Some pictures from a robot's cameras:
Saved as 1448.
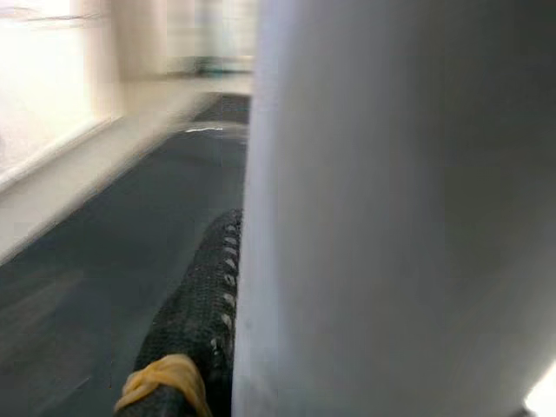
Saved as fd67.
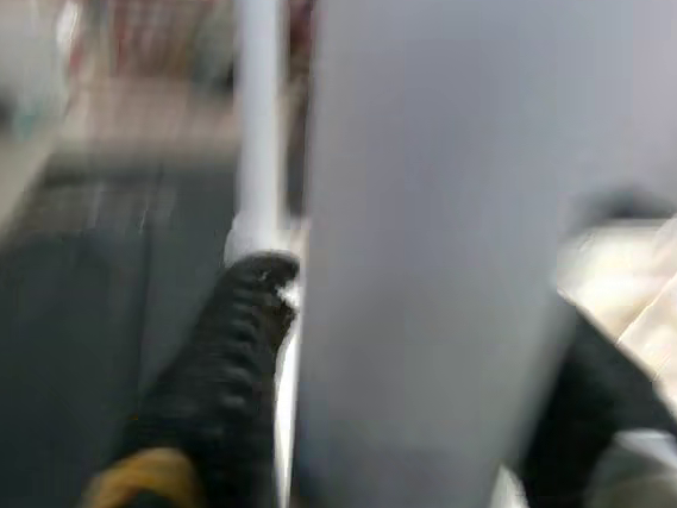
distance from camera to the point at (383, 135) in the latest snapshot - 6.2 cm
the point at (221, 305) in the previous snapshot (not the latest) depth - 6.9 cm
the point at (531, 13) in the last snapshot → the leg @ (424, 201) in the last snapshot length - 2.4 cm
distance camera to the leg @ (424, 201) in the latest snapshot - 6.1 cm
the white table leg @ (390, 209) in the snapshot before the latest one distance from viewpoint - 4.9 cm
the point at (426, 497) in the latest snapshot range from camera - 6.2 cm
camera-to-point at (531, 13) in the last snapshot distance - 5.3 cm
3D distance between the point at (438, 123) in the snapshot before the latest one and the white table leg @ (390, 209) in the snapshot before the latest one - 1.3 cm
